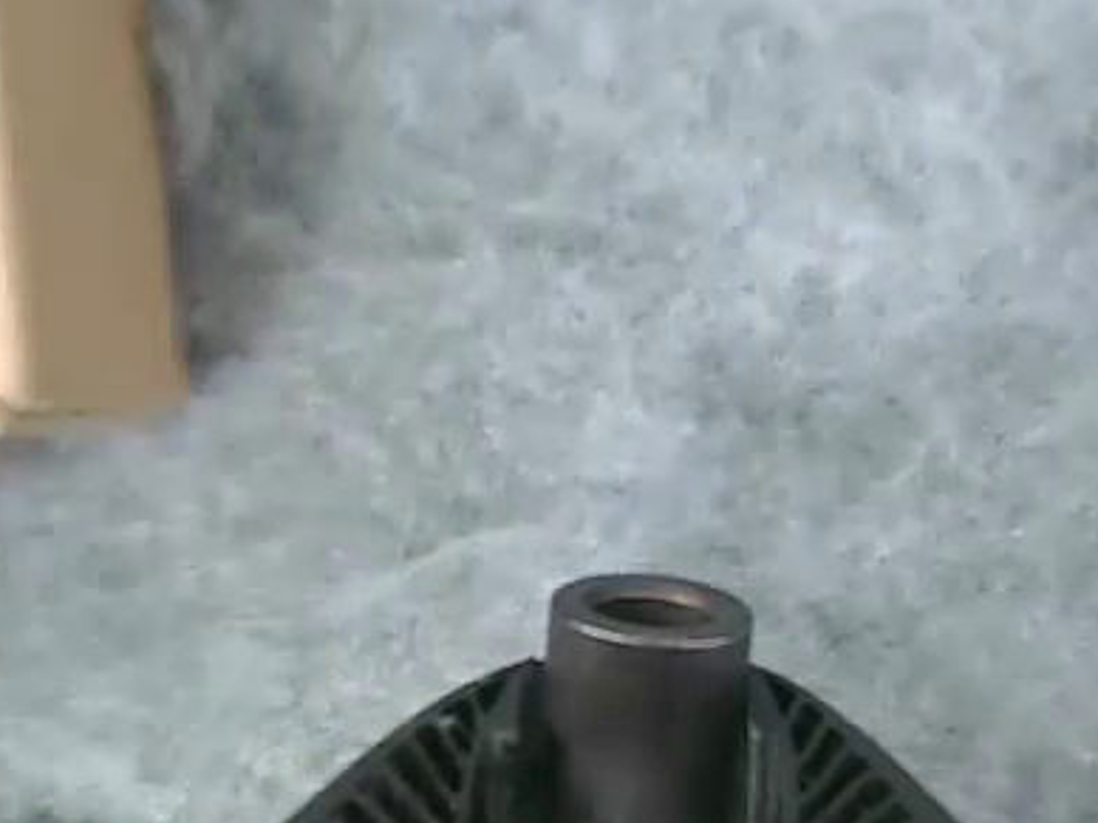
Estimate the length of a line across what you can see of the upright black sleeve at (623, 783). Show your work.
True span ≈ 1.7 cm
Edge pixels: (557, 778), (732, 792)
Apparent span = √((732 − 557)² + (792 − 778)²) = 176 px
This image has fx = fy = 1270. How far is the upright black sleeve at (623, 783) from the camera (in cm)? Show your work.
Distance from the camera = focal length × true span / apparent span = 1270 × 1.7 / 176 = 12.3 cm
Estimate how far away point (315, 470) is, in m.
0.15
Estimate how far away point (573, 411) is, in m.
0.15
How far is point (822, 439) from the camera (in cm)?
15.1
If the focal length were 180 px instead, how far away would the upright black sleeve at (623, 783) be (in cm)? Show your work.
Distance from the camera = focal length × true span / apparent span = 180 × 1.7 / 176 = 1.7 cm
